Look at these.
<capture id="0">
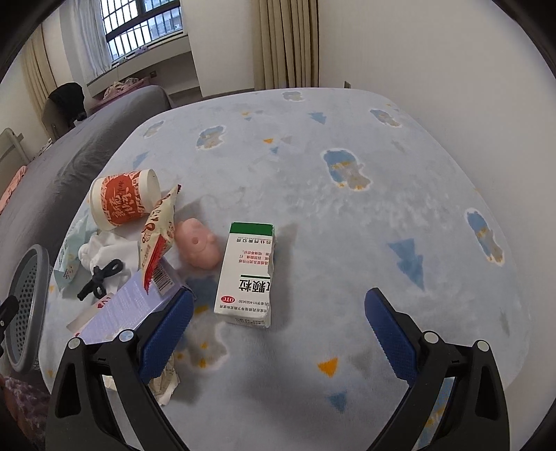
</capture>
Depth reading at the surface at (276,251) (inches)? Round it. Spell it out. Eight inches
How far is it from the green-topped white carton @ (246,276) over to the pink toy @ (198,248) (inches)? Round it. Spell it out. Two inches
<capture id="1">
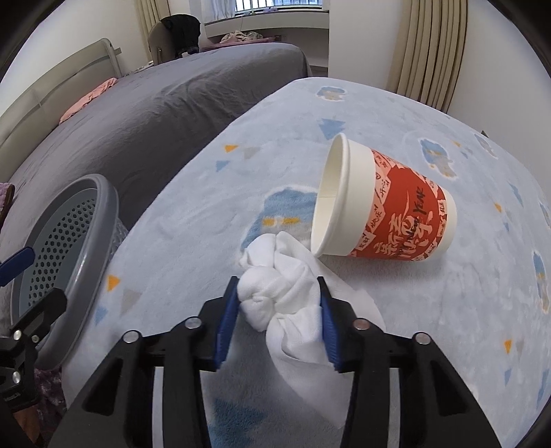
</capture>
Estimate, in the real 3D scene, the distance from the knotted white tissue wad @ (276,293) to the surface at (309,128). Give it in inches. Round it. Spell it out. Eight inches
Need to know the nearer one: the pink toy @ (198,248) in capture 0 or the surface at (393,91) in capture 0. The pink toy @ (198,248) in capture 0
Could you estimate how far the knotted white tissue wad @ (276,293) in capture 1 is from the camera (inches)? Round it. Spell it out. Four inches
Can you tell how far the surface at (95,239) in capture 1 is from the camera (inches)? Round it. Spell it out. Five inches
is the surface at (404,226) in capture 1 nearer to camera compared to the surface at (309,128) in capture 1 Yes
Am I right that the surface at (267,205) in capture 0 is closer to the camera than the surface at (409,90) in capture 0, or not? Yes
